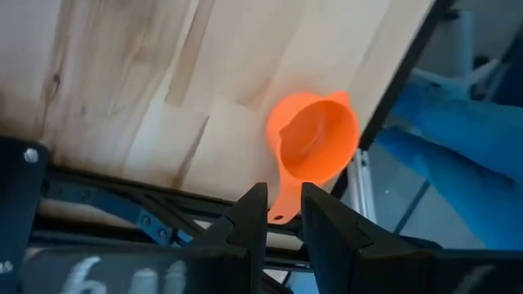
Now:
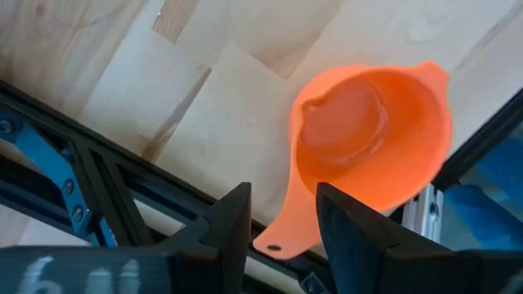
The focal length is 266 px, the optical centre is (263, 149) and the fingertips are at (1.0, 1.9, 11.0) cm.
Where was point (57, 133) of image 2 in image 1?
[119, 190]
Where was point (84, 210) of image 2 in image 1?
[166, 229]
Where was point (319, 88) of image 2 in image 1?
[285, 119]
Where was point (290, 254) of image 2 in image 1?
[288, 219]
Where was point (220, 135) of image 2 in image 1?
[222, 157]
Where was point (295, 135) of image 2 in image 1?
[279, 149]
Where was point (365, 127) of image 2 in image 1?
[312, 130]
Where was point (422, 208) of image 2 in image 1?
[357, 165]
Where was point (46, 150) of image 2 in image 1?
[119, 202]
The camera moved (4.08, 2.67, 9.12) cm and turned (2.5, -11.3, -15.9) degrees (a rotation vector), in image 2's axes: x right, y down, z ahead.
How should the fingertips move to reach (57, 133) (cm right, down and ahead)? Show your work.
Match in image 1: (119, 190)
Lens distortion: small
Without the rotation = (119, 190) rotated by (-2.5, 11.3, 15.9) degrees = (173, 167)
Disparity in x = 173 - 57 = 116 px
Pixels from centre = 173 - 263 = -90 px
Depth = (focal length · move right - pixels from centre · move ahead) / disparity = (266 · 4.08 - (-90) · 9.12) / 116 = (1085.28 - (-820.8)) / 116 = 1906.08 / 116 = 16.4 cm
Right of the camera ≈ -12.9 cm
Down from the camera ≈ -1.0 cm
Offset = (right, down, depth) - fingertips = (-12.9, -1.0, 16.4) - (1.0, 1.9, 11.0) = (-13.9, -2.9, 5.4) cm
If I closed now, would that point be between the fingertips? no
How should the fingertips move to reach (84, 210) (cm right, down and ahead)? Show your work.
Match in image 1: (166, 229)
Lens distortion: small
Without the rotation = (166, 229) rotated by (-2.5, 11.3, 15.9) degrees = (202, 215)
Disparity in x = 202 - 84 = 118 px
Pixels from centre = 202 - 263 = -61 px
Depth = (focal length · move right - pixels from centre · move ahead) / disparity = (266 · 4.08 - (-61) · 9.12) / 118 = (1085.28 - (-556.32)) / 118 = 1641.6 / 118 = 13.9 cm
Right of the camera = (x - centre x) · depth / focal length = (84 - 263) · 13.9 / 266 = -9.4 cm
Down from the camera = (y - centre y) · depth / focal length = (210 - 149) · 13.9 / 266 = 3.2 cm
Offset = (right, down, depth) - fingertips = (-9.4, 3.2, 13.9) - (1.0, 1.9, 11.0) = (-10.4, 1.3, 2.9) cm
If I closed now, would that point be between the fingertips? no
